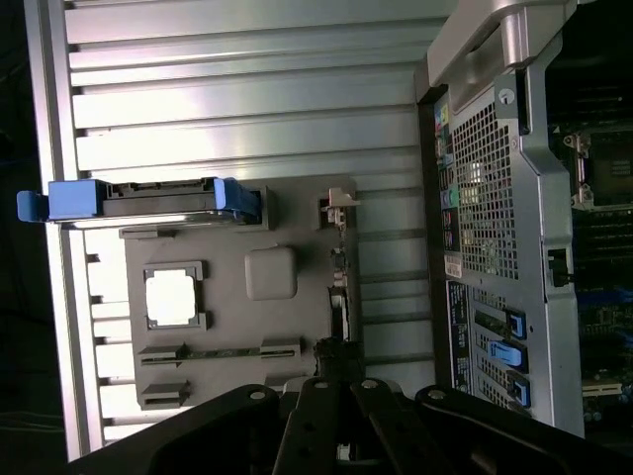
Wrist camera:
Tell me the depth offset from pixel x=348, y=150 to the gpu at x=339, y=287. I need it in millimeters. -68
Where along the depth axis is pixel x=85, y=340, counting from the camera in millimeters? 372
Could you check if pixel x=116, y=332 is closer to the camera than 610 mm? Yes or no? yes
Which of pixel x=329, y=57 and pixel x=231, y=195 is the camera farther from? pixel x=329, y=57
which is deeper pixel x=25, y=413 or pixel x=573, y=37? pixel x=25, y=413
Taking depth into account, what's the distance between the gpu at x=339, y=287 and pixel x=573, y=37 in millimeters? 260
